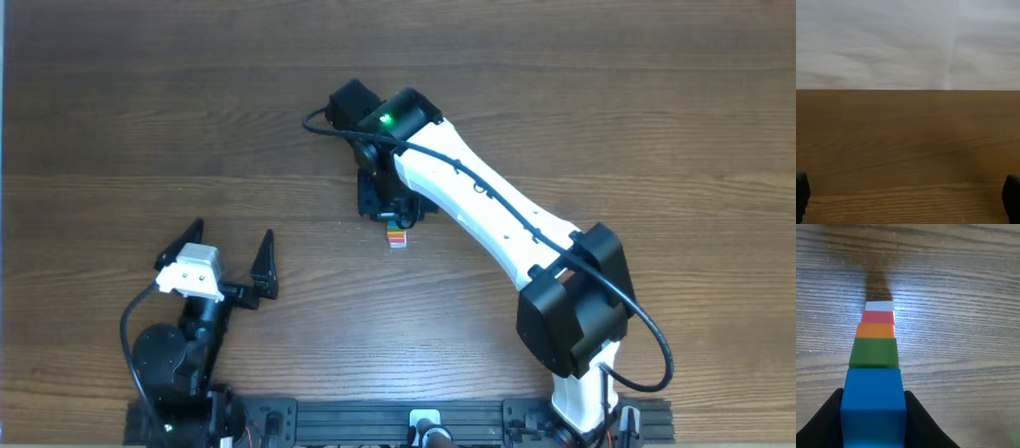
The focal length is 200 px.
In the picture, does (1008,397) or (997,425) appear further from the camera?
(997,425)

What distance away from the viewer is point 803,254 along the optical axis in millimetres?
164

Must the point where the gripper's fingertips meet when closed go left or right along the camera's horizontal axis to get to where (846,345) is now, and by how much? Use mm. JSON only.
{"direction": "left", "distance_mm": 50}

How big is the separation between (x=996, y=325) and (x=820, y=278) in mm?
178

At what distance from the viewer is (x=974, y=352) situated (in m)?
0.233

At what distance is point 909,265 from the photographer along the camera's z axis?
0.181 meters

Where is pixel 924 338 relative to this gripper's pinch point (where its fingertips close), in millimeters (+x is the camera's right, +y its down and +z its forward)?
(32, -29, 120)

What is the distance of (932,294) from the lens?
7.74 inches

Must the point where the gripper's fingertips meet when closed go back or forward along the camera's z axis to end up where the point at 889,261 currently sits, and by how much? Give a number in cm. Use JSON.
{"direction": "forward", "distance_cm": 7.9}

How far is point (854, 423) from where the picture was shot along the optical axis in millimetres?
74

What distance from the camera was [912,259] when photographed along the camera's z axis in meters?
0.179

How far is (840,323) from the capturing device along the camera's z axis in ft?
0.649

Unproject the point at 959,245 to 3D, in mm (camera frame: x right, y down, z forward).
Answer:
(42, -76, 180)

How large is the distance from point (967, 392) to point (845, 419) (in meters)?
0.213

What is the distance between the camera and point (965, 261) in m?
0.186

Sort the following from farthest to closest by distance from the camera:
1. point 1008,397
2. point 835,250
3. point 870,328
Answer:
1. point 1008,397
2. point 835,250
3. point 870,328

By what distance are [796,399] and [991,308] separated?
24.6 cm

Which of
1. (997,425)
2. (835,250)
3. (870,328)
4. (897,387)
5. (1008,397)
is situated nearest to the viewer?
(897,387)

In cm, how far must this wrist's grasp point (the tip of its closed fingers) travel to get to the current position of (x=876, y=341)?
3.4

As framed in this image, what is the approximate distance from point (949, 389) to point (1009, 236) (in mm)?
167

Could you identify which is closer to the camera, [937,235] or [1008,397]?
[937,235]

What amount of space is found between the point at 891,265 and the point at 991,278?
9.0 cm

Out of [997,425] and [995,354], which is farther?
[997,425]

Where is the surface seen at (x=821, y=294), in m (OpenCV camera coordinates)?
(-0.081, -0.040, 0.182)

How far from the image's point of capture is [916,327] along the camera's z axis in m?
0.211

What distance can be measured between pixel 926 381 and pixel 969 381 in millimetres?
50

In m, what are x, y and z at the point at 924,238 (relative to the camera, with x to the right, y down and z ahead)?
(0.013, -0.081, 0.173)
